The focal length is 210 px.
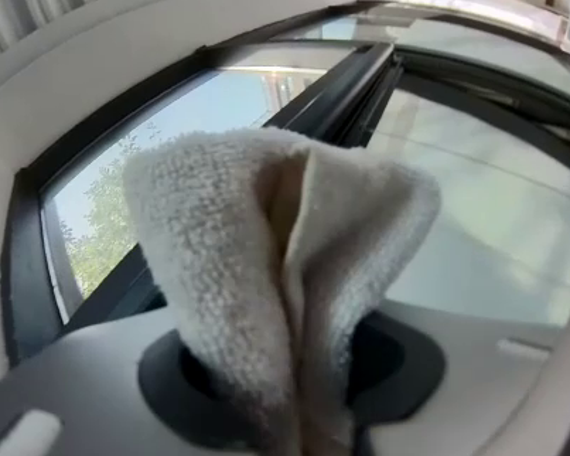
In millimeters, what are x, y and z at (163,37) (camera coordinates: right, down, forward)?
(-536, -807, 614)

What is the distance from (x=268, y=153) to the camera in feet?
0.25

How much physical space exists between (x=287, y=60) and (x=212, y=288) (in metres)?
0.78

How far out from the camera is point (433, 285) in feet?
0.71

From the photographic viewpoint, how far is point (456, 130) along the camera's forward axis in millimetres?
334

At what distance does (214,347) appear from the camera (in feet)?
0.23

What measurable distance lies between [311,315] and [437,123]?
461 millimetres

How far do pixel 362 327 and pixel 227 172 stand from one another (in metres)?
0.07

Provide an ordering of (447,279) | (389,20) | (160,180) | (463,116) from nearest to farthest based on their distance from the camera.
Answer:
(160,180) → (447,279) → (463,116) → (389,20)

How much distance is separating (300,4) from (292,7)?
0.14 metres

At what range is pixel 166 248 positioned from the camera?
2.54 inches

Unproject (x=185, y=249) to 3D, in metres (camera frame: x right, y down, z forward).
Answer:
(-0.031, 0.008, 0.065)

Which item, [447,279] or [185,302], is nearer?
[185,302]

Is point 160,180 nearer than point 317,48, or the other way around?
point 160,180

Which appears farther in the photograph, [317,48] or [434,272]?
[317,48]

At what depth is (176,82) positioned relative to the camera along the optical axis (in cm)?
73.5

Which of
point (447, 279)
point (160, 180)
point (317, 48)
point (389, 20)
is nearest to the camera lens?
point (160, 180)

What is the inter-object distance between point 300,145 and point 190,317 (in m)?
0.07

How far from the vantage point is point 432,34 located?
0.78m

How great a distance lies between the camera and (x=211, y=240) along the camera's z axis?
6.6 cm

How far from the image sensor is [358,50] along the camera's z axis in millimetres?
438

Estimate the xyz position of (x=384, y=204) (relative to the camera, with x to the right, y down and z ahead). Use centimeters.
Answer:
(4.1, -0.9, 8.4)

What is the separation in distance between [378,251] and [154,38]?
1.11 meters
